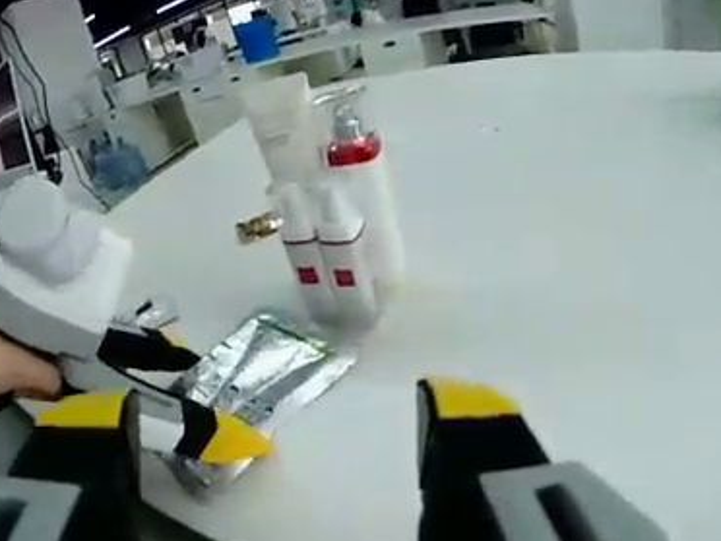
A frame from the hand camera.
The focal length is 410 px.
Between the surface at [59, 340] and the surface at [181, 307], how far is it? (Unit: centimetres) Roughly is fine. approx. 24 centimetres
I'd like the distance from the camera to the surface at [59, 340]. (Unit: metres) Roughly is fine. approx. 0.15 metres
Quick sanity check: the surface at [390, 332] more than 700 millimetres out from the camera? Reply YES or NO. NO
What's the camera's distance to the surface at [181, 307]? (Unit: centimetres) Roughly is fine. approx. 39 centimetres
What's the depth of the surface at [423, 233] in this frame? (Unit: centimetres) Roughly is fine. approx. 40 centimetres
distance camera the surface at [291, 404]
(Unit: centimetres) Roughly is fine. approx. 27 centimetres
